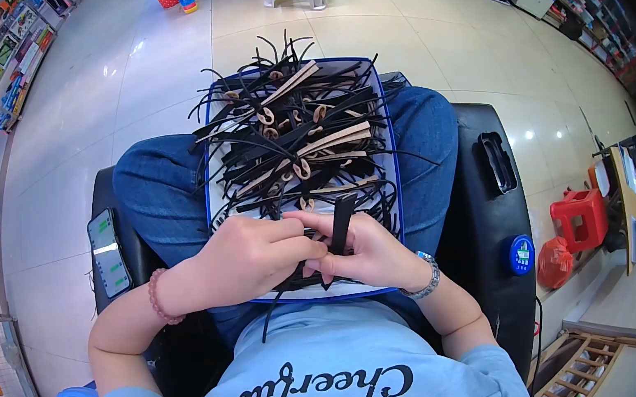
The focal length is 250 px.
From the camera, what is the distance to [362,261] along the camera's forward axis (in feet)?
0.745

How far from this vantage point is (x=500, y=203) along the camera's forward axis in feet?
1.204

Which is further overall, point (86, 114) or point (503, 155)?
point (86, 114)

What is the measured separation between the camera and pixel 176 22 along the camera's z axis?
1.175 metres

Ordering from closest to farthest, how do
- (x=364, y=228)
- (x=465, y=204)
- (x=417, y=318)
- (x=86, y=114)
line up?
1. (x=364, y=228)
2. (x=417, y=318)
3. (x=465, y=204)
4. (x=86, y=114)

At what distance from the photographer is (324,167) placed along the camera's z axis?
0.382 metres

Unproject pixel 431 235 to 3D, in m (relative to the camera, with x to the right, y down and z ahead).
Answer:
(0.193, 0.058, 0.395)

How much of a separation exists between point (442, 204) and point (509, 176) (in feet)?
0.521

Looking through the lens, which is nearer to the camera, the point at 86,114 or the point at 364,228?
the point at 364,228

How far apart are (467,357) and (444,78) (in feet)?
4.292

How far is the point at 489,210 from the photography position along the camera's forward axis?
369 mm

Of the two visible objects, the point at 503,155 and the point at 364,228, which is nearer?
the point at 364,228

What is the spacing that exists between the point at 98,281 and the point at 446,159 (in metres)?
0.636

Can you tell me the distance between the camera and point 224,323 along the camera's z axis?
1.309 ft

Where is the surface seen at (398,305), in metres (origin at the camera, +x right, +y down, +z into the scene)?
(0.134, 0.170, 0.369)

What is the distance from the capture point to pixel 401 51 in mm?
1138

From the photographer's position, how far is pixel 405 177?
371 mm

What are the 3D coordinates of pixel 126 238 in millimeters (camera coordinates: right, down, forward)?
(-339, 64, 349)

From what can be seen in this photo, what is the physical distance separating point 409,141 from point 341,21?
1.225 meters

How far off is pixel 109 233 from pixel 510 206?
72.6cm

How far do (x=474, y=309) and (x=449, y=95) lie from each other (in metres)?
1.100

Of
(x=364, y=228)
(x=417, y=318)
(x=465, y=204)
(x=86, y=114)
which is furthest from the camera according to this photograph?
(x=86, y=114)

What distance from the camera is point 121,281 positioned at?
0.313 meters
